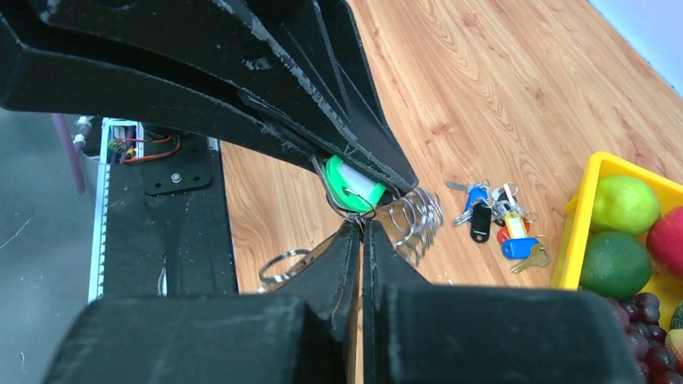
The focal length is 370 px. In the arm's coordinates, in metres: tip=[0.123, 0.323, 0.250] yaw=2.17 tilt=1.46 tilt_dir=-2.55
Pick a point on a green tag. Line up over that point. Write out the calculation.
Green tag: pixel (350, 185)
Going straight down, the gripper lands at: (326, 342)
Error right in the image ≈ -0.001 m
Error up in the image ≈ 0.001 m
Image right, in the arm's axes = (cos(yaw), sin(yaw)) = (cos(2.17), sin(2.17)) = (-0.564, 0.826)
Image up, in the arm's axes = (-sin(yaw), cos(yaw)) = (-0.826, -0.564)
Move = error right × image right + error up × image up = -0.001 × (-0.564, 0.826) + 0.001 × (-0.826, -0.564) = (0.000, -0.001) m
Goal = tip + move = (0.123, 0.323) + (0.000, -0.001) = (0.123, 0.322) m
Length of the move = √(0.000² + (-0.001)²) = 0.001 m
Already lined up (within 0.02 m)? 0.001 < 0.02, so yes
